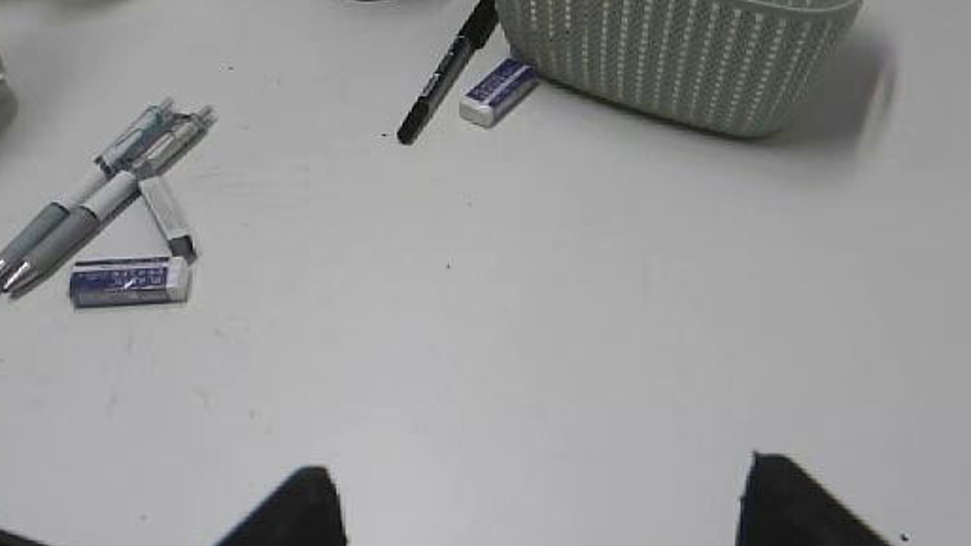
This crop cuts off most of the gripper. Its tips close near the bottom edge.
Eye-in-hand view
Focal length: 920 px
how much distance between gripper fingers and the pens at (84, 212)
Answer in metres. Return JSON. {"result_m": 0.405}
